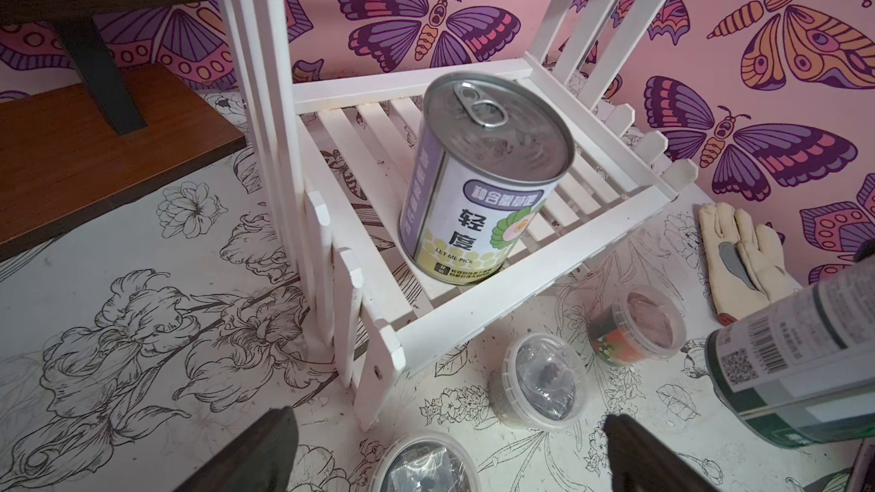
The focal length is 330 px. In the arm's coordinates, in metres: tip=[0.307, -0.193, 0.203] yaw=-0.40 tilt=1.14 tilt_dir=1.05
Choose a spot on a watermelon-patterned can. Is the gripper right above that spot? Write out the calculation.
Watermelon-patterned can: pixel (496, 154)
Going straight down, the gripper lands at: (394, 472)
Gap right in the image ≈ 0.015 m
Gap up in the image ≈ 0.098 m
Image right, in the arm's axes = (cos(yaw), sin(yaw)) = (cos(-0.40), sin(-0.40)) = (0.921, -0.389)
Image up, in the arm's axes = (-sin(yaw), cos(yaw)) = (0.389, 0.921)
Move = gap right · image right + gap up · image up = 0.015 · (0.921, -0.389) + 0.098 · (0.389, 0.921) = (0.052, 0.084) m
Goal = tip + move = (0.307, -0.193) + (0.052, 0.084) = (0.359, -0.109) m
Distance to move = √(0.052² + 0.084²) = 0.099 m
Lined up (within 0.02 m)? 0.099 ≥ 0.02, so no
